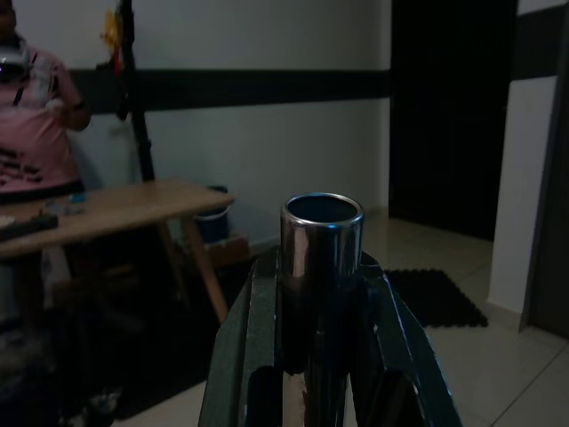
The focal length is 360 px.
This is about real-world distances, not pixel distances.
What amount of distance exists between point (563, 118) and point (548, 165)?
0.478ft

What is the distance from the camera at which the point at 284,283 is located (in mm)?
80

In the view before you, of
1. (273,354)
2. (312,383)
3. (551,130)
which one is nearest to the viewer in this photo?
(273,354)

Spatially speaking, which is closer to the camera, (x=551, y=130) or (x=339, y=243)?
(x=339, y=243)

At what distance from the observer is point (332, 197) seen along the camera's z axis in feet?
0.285

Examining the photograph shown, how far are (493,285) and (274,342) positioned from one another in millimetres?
1512

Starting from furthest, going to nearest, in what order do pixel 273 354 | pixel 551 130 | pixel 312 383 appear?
pixel 551 130 → pixel 312 383 → pixel 273 354

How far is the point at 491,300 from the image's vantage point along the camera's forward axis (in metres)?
1.338

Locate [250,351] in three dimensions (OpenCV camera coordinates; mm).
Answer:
(-6, 25, 64)

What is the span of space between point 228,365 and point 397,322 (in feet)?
0.114

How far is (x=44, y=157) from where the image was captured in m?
1.177

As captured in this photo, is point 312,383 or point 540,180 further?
point 540,180

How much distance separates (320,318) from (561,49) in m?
1.329

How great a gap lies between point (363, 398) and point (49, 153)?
4.582 feet

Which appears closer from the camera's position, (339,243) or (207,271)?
(339,243)

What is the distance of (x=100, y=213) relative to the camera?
3.198 feet

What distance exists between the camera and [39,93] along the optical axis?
1149 mm

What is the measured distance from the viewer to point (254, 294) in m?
0.074

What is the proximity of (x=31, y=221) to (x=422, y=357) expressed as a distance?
1.004 metres

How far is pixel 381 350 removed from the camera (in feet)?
0.217

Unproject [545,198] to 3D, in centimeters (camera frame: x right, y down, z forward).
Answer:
(86.5, -4.9, 114.4)

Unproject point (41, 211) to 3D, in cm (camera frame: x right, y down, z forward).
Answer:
(-66.8, -0.7, 97.2)

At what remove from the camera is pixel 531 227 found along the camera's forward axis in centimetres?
117.0
